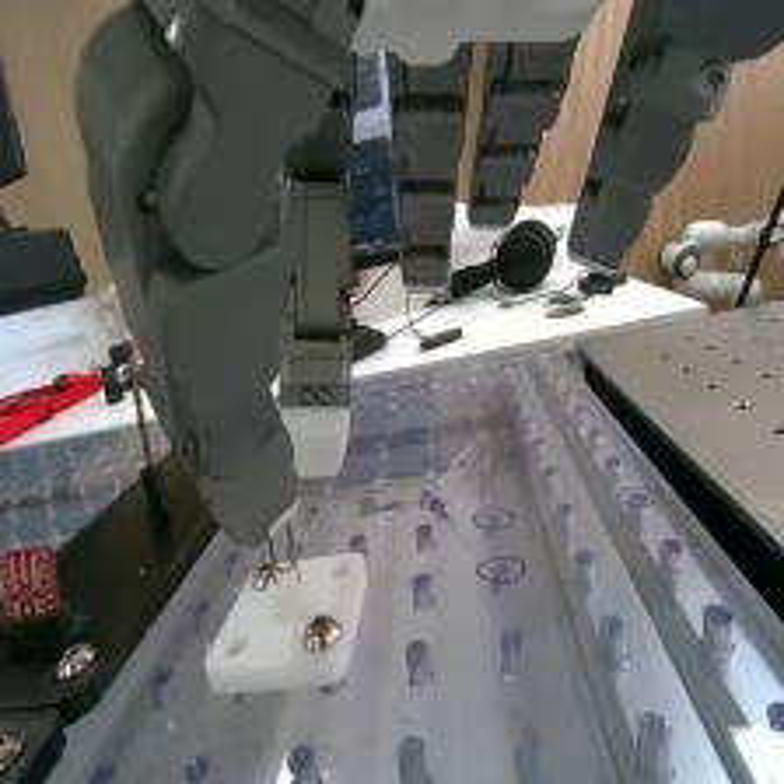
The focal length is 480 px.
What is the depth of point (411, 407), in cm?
28.8
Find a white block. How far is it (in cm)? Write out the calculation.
Location: (260, 645)
Edges: (222, 631), (357, 617)
Size in the image = sqrt((357 - 222)^2 + (631 - 617)^2) = 136 px
True size ≈ 3.9 cm
Distance = focal length * true size / size in the image = 480 * 3.9 / 136 = 13.8 cm
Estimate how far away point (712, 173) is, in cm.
229.1
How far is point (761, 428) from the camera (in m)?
0.188
